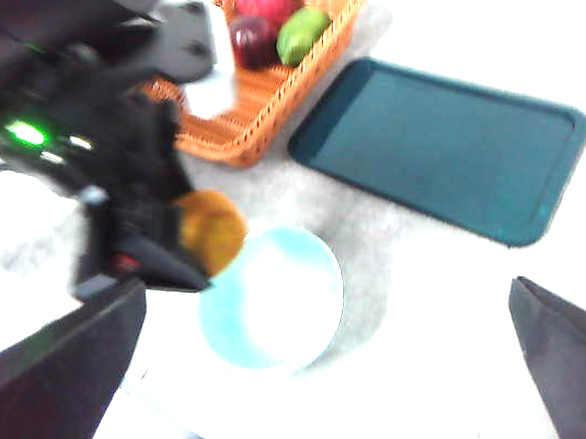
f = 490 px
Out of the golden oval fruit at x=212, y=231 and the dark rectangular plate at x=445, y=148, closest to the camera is the golden oval fruit.
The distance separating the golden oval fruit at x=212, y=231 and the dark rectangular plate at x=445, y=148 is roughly 0.268 meters.
